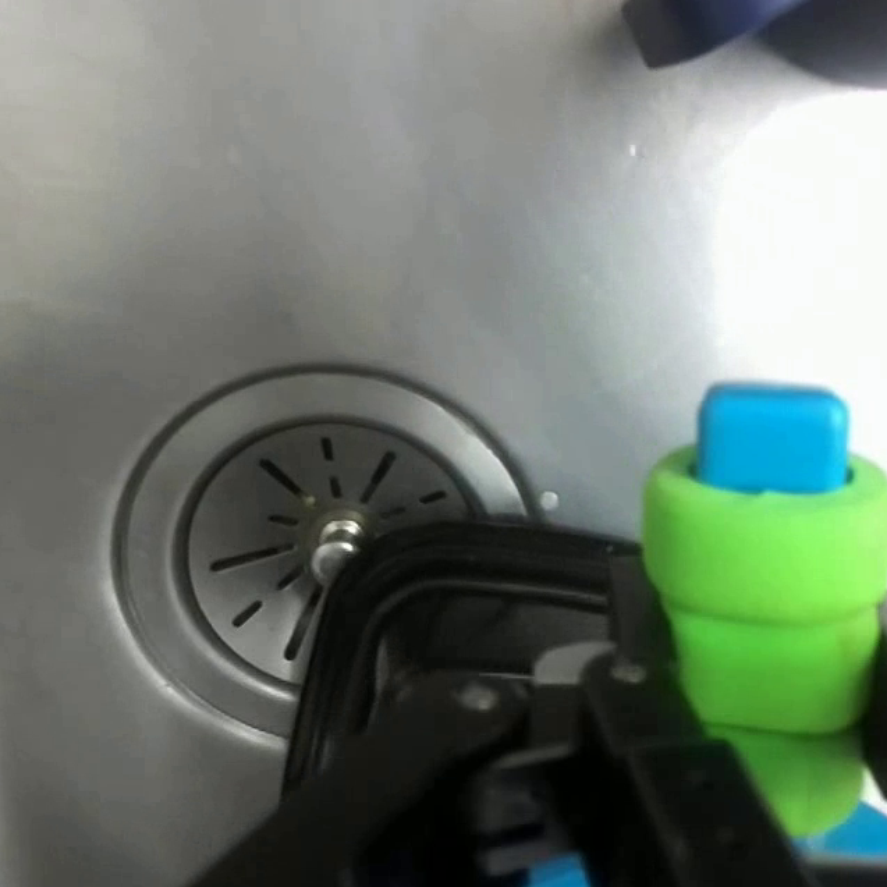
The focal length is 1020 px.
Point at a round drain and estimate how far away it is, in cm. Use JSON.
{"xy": [280, 475], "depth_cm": 27.0}
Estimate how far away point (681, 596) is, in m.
0.142
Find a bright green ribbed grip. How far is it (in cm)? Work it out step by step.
Pixel: (769, 561)
Opposite edges: (760, 730), (772, 493)
Apparent size = sqrt((772 - 760)**2 + (730 - 493)**2) = 237 px
Physical size ~ 3.3 cm
Distance = focal length * physical size / apparent size = 1020 * 3.3 / 237 = 14.2 cm
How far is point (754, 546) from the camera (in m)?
0.136
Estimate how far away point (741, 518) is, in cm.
13.7
